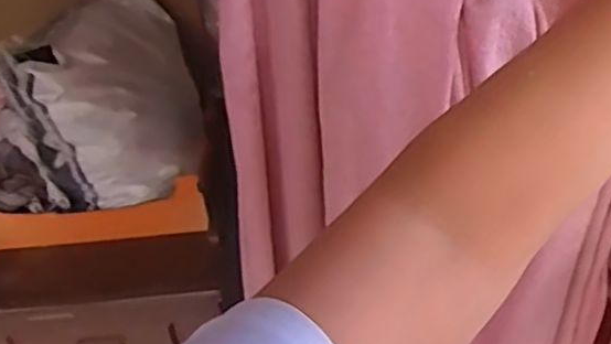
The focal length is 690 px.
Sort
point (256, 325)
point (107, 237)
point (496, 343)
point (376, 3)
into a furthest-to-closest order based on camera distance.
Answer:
1. point (107, 237)
2. point (496, 343)
3. point (376, 3)
4. point (256, 325)

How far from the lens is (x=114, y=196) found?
1.035 m

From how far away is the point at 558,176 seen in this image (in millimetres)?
285

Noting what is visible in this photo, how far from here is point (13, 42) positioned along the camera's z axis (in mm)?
919

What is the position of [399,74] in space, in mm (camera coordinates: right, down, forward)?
(54, -56, 393)

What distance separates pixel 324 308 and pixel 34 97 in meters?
0.744

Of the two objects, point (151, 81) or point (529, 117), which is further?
point (151, 81)

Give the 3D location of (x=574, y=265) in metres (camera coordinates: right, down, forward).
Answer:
(0.217, 0.076, 0.542)

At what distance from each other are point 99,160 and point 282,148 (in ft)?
1.943

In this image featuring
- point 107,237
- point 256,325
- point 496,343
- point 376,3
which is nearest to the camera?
point 256,325

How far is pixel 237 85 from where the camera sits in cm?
44.7

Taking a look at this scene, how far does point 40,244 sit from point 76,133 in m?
0.205

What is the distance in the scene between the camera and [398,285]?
28.6 centimetres

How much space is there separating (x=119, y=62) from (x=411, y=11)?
0.658 meters

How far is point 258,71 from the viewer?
0.444m

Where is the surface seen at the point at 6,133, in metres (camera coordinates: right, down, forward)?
(-0.433, -0.056, 1.080)

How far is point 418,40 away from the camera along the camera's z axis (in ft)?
1.252

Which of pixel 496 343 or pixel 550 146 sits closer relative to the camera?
pixel 550 146

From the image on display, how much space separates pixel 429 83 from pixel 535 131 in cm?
11.8

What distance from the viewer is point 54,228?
1052 mm

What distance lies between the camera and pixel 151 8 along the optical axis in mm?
1098

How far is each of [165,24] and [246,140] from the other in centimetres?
64.9

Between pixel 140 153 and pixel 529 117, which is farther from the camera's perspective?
pixel 140 153
